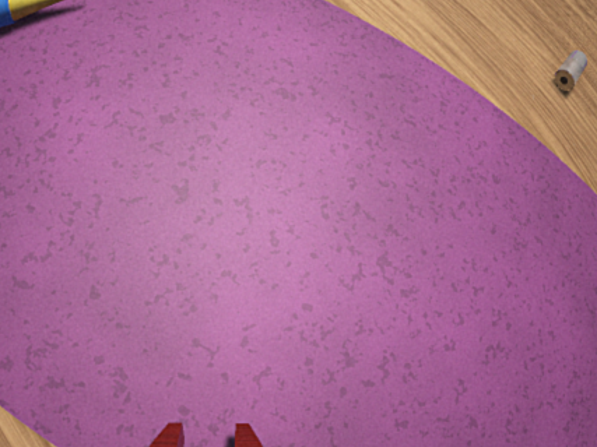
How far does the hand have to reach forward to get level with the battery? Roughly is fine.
about 127 millimetres
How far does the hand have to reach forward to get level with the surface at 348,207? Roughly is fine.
about 53 millimetres
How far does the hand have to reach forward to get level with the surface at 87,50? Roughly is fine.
about 80 millimetres
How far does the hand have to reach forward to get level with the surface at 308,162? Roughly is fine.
about 61 millimetres
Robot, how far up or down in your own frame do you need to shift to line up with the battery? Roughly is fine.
up by 123 millimetres
